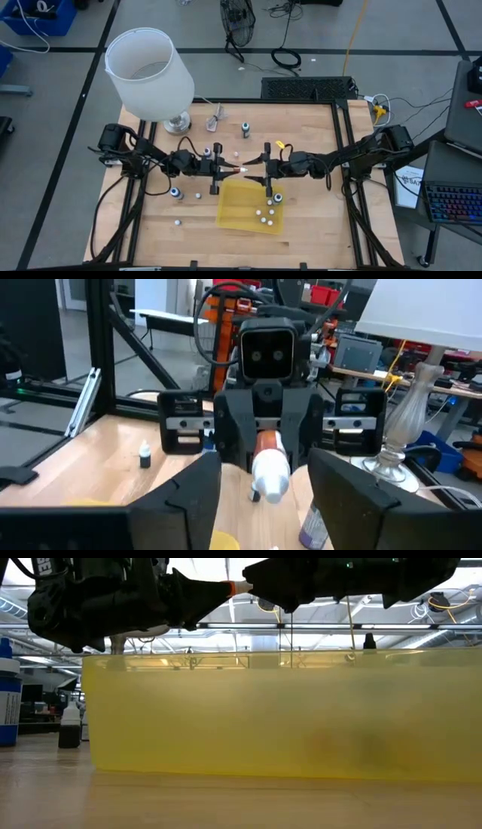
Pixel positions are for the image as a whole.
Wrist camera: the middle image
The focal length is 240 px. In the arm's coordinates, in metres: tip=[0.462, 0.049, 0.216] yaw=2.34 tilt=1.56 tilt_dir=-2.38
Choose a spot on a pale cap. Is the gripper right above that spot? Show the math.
Pale cap: at (269, 481)
Going straight down, the gripper lands at: (265, 457)
Offset right in the image ≈ 0.002 m
Offset up in the image ≈ -0.013 m
Image right, in the arm's axes = (cos(yaw), sin(yaw)) = (cos(2.34), sin(2.34)) = (-0.696, 0.718)
Image up, in the arm's axes = (-sin(yaw), cos(yaw)) = (-0.718, -0.696)
Move = offset right × image right + offset up × image up = 0.002 × (-0.696, 0.718) + (-0.013) × (-0.718, -0.696) = (0.008, 0.010) m
Target = tip + move = (0.462, 0.049) + (0.008, 0.010) = (0.470, 0.059) m
Distance to move = √(0.008² + 0.010²) = 0.013 m
Lined up (within 0.02 m)? 0.013 < 0.02, so yes
